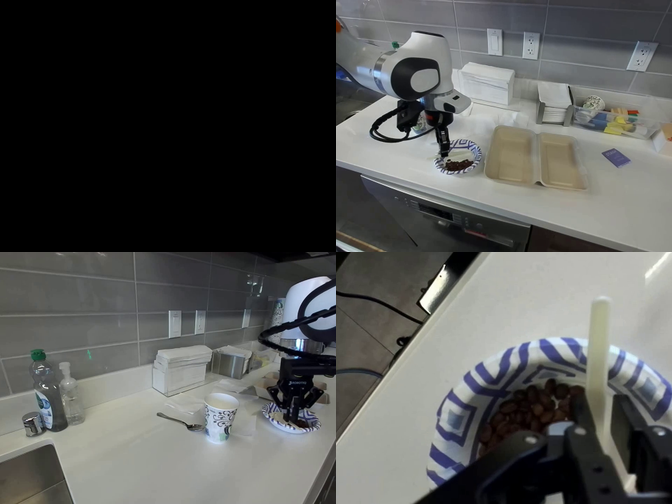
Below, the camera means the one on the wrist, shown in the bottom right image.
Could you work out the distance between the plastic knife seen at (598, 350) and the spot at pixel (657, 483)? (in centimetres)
Close to 6.8 centimetres.
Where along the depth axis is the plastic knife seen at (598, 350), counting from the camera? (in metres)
Somewhere near 0.156 metres.
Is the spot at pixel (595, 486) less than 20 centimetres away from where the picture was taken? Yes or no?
yes
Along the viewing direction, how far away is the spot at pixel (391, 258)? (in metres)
Around 1.074 metres.
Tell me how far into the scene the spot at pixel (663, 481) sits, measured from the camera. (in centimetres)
Around 10.0 centimetres.
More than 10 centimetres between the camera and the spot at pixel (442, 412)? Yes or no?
yes
